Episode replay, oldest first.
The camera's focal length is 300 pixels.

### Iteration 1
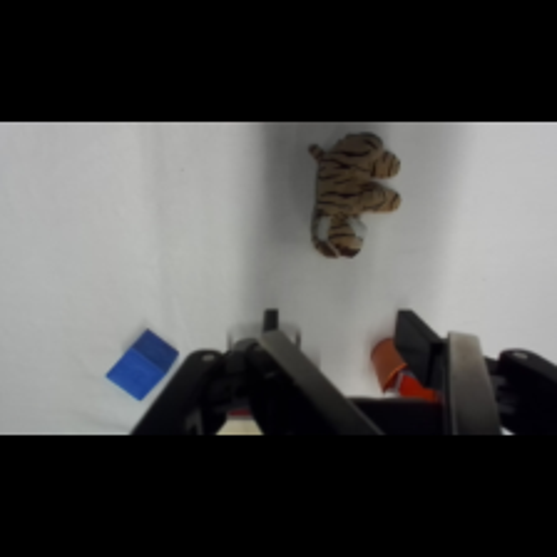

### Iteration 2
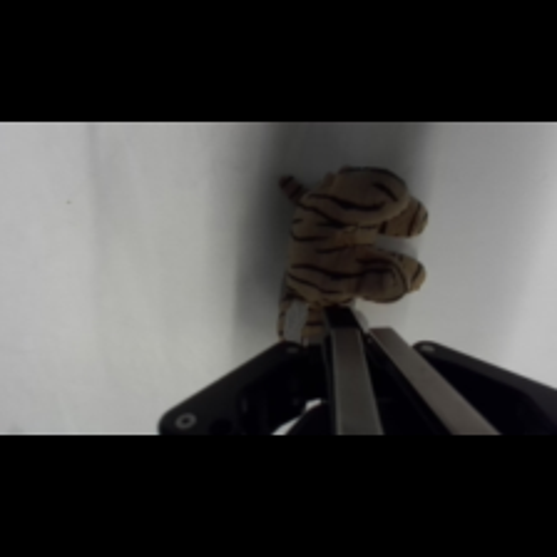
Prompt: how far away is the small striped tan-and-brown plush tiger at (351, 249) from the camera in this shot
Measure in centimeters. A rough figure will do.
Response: 18 centimetres.

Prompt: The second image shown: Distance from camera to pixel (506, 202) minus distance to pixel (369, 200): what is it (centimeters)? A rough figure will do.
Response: 5 centimetres.

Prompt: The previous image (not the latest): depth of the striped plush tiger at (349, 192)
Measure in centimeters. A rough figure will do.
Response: 33 centimetres.

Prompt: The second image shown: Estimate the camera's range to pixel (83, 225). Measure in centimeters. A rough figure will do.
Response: 22 centimetres.

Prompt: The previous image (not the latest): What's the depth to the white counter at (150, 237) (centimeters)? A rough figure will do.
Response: 39 centimetres.

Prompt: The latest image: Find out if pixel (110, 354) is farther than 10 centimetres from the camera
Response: Yep.

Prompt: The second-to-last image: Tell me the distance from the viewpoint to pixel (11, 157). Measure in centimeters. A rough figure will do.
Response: 36 centimetres.

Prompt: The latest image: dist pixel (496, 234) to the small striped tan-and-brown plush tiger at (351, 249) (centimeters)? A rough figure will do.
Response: 13 centimetres.

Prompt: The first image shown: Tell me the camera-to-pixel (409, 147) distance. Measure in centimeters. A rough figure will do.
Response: 36 centimetres.

